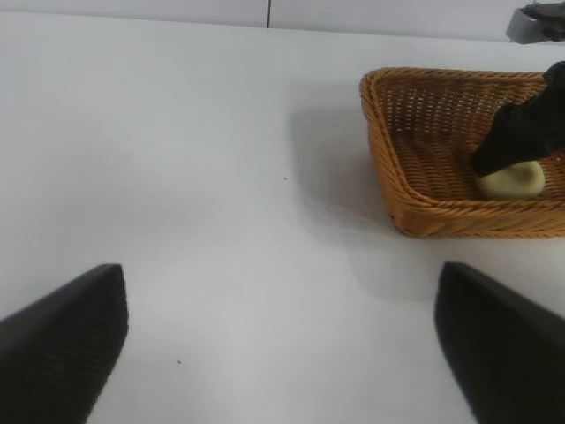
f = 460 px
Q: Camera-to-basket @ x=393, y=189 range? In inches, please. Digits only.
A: 15.3
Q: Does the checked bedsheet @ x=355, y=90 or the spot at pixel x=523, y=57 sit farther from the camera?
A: checked bedsheet not found
